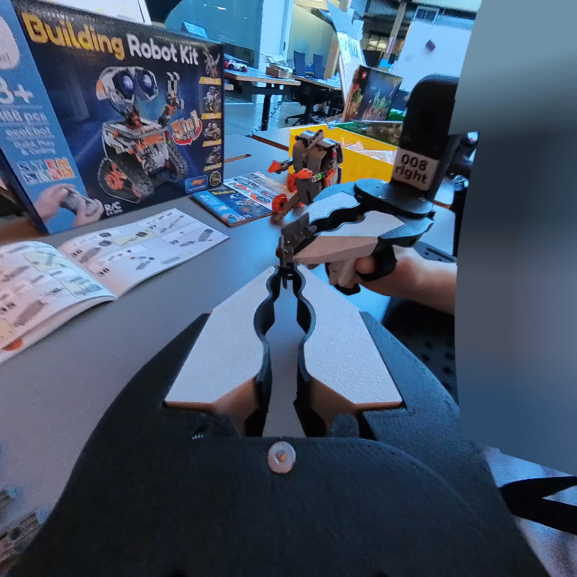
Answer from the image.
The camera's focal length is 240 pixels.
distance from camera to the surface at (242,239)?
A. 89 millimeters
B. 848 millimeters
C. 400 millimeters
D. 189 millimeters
C
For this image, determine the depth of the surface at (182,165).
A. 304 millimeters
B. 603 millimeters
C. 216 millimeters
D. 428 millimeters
D
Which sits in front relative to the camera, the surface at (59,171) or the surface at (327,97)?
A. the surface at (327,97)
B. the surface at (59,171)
B
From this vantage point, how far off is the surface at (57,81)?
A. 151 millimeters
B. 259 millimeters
B
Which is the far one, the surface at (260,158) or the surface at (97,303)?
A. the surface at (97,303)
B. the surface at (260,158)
B
